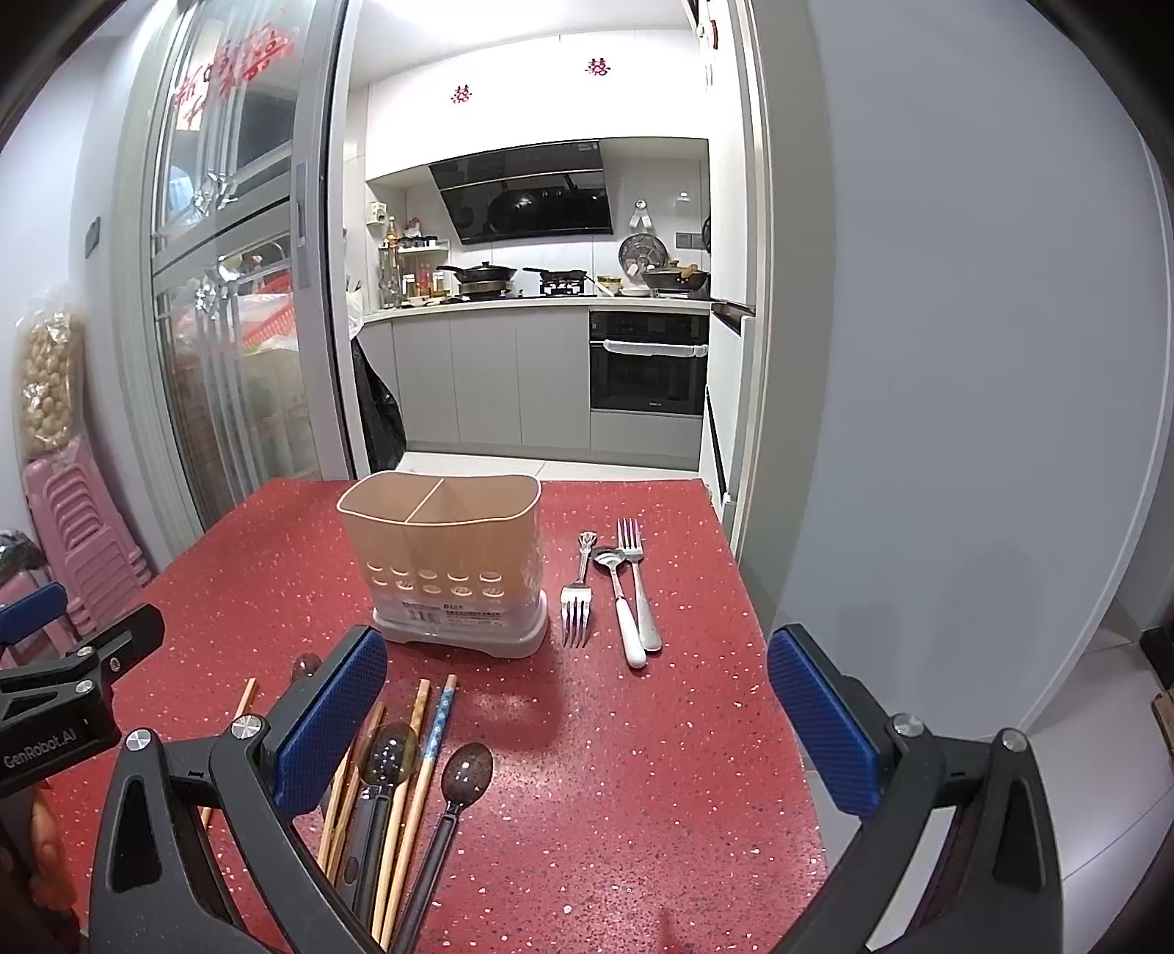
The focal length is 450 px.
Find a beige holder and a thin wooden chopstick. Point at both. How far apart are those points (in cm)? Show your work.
Beige holder: at (450, 555), depth ≈ 30.9 cm
Thin wooden chopstick: at (422, 693), depth ≈ 30.7 cm
Gap in the image plane ≈ 11.1 cm
Depth gap = 30.9 - 30.7 = 0.2 cm
Straight-line distance = √(gap in the image plane² + depth gap²) = √(11.1² + 0.2²) = 11.1 cm
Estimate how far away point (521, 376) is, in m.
2.04
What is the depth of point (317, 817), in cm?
20.4
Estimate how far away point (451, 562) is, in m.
0.31
